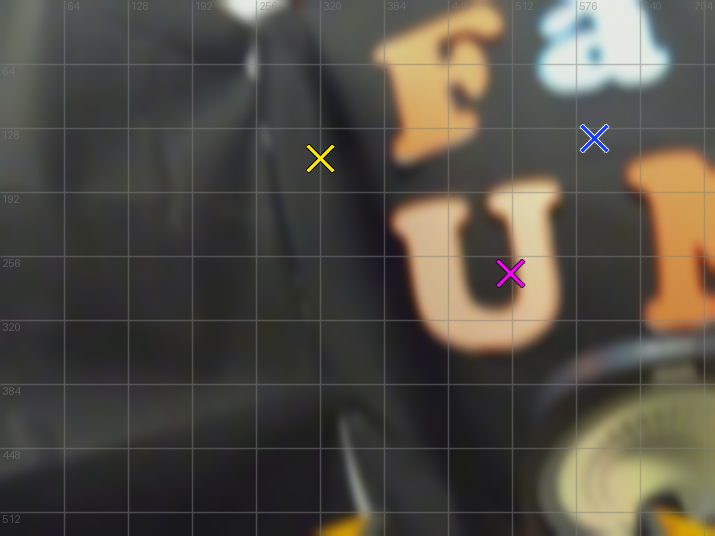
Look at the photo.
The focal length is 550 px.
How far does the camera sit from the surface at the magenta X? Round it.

I'd estimate 36in.

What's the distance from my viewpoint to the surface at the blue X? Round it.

Somewhere near 32in.

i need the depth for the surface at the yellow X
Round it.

It's about 45in away.

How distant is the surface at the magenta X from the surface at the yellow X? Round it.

That's roughly 20in.

